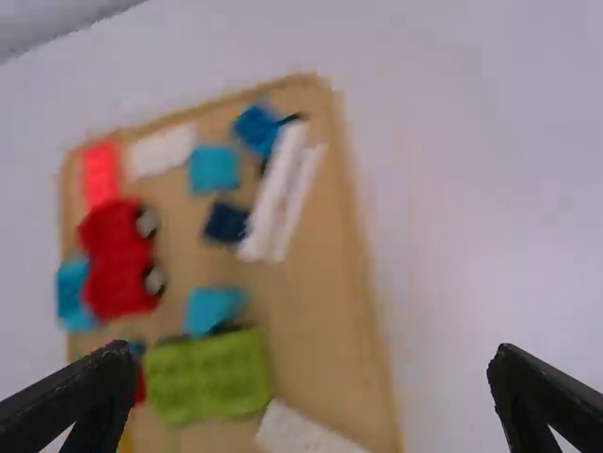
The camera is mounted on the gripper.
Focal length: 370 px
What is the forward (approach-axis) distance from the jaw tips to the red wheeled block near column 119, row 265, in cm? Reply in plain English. The along-axis distance from the fingertips to the red wheeled block near column 119, row 265 works out to 18.1 cm.
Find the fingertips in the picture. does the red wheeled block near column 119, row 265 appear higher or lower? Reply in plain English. The red wheeled block near column 119, row 265 is higher in the picture.
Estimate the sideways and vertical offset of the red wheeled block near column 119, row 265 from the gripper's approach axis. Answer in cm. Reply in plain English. The alignment correction needed for the red wheeled block near column 119, row 265 in the end effector's frame is 15.4 cm to the left and 8.2 cm down.
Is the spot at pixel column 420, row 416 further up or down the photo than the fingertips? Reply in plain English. The spot at pixel column 420, row 416 is further down in the photo.
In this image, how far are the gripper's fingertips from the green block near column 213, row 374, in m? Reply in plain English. The Euclidean distance from the gripper fingertips to the green block near column 213, row 374 is 0.193 m.
